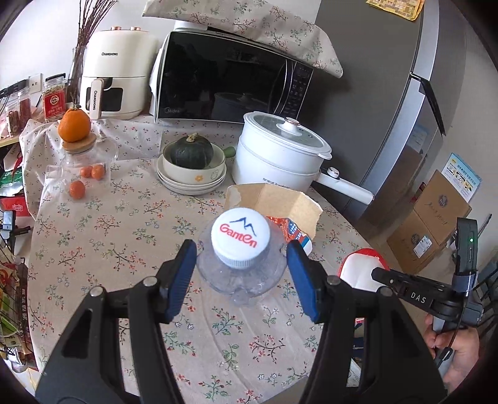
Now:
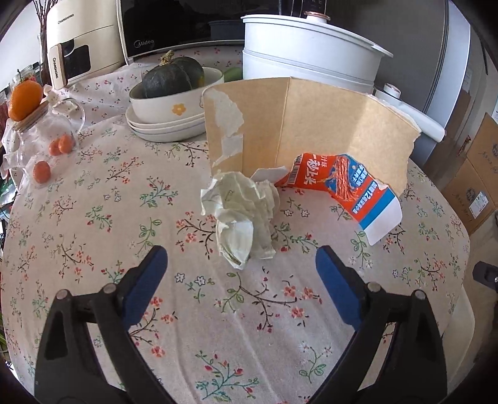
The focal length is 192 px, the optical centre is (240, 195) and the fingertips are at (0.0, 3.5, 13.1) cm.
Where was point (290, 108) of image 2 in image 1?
[262, 196]
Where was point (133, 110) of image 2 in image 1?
[163, 168]
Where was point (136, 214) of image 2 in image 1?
[172, 237]
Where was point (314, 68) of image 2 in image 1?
[280, 167]
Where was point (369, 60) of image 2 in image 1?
[315, 162]
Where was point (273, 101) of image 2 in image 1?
[255, 192]
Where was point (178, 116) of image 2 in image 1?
[197, 182]
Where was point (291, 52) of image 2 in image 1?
[269, 156]
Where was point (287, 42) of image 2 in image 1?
[269, 150]
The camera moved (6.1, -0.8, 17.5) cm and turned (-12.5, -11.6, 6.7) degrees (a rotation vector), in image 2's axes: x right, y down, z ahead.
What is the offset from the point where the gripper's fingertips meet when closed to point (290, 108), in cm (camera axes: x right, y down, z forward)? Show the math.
In image 1: (262, 196)
Lens distortion: too large to triangulate
Depth ~ 14.6 cm
Right of the camera ~ 4.2 cm
Down from the camera ~ -7.4 cm
Offset = (right, down, depth) - fingertips = (4.2, -7.4, 14.6) - (0.0, 3.5, 13.1) = (4.2, -10.9, 1.5) cm
Would the fingertips close on that exact spot? no
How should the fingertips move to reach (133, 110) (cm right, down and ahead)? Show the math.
In image 1: (163, 168)
Lens distortion: too large to triangulate
Depth ~ 24.4 cm
Right of the camera ~ -16.7 cm
Down from the camera ~ -13.3 cm
Offset = (right, down, depth) - fingertips = (-16.7, -13.3, 24.4) - (0.0, 3.5, 13.1) = (-16.7, -16.8, 11.3) cm
Would the fingertips close on that exact spot? no
